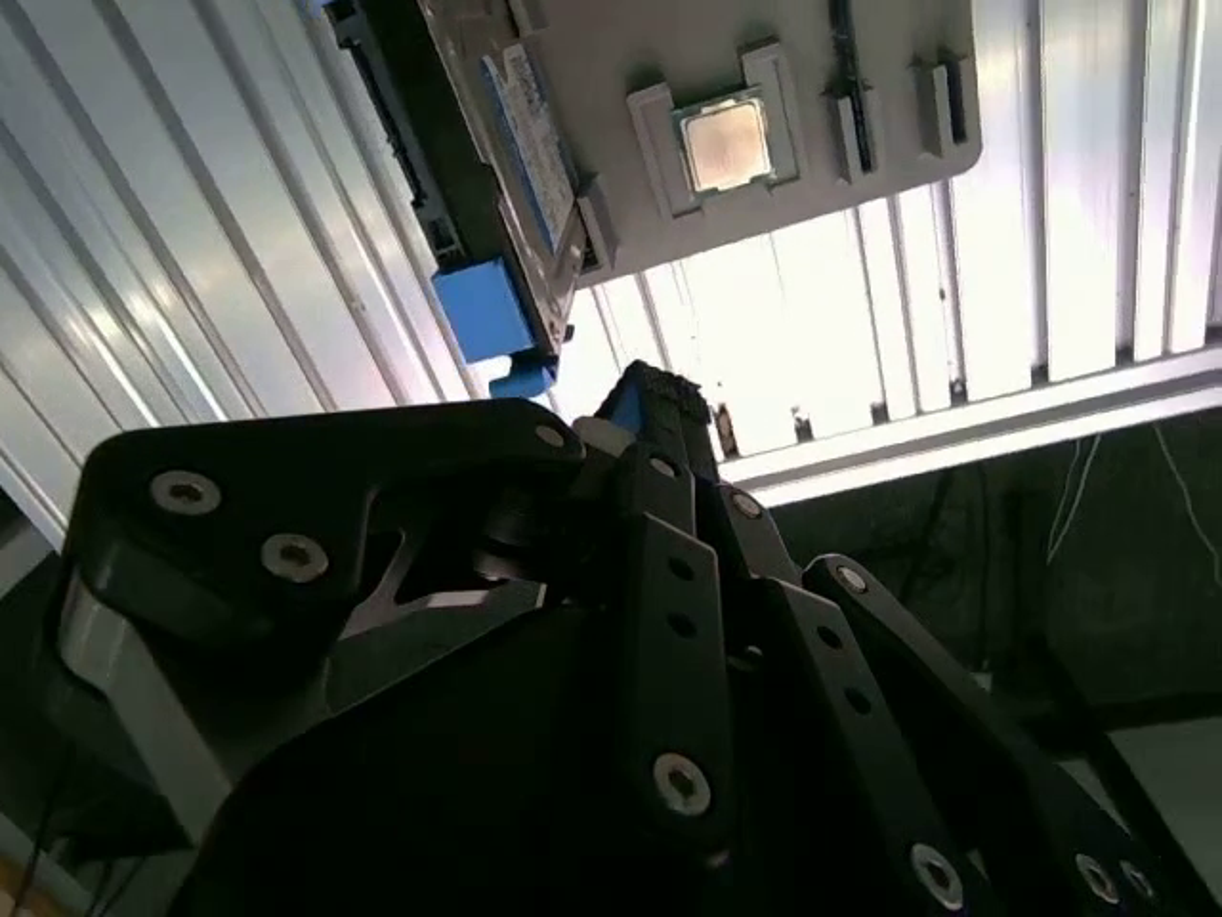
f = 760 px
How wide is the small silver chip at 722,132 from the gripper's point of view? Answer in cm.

3.2

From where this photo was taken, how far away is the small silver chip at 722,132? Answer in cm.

30.7

